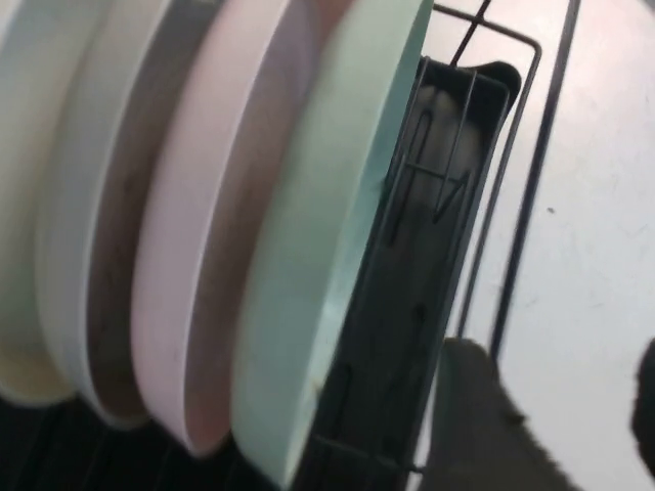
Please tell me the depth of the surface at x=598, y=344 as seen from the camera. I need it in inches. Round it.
14

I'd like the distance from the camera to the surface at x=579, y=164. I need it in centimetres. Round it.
38

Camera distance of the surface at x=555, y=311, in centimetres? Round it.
35

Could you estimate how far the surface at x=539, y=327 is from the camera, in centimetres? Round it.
35

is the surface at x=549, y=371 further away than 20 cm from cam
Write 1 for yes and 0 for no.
1

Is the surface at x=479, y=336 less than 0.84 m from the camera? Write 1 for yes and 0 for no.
1

